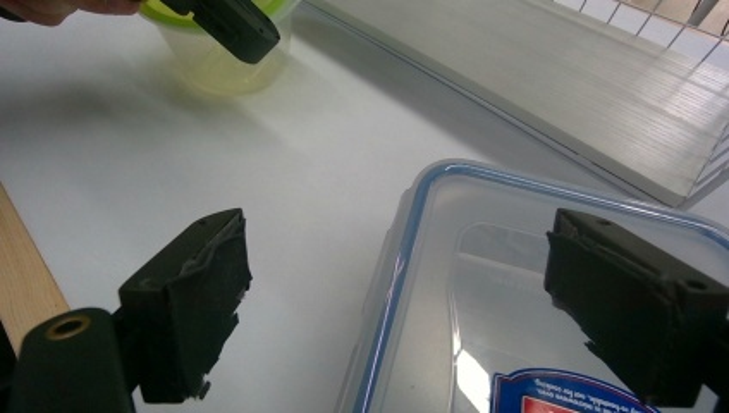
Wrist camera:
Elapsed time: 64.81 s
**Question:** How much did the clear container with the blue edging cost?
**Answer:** Can't tell from the photo

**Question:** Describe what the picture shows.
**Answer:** Dark gripper fingers are above a white surface with a clear plastic container, while a hand holds a dark object near another container at the top.

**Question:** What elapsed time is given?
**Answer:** The elapsed time given is 64.81 s.

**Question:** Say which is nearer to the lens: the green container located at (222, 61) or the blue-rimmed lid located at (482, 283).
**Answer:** the blue-rimmed lid

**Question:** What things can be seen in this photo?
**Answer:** Gripper fingers, two plastic containers, a white surface, a wire rack, part of a hand

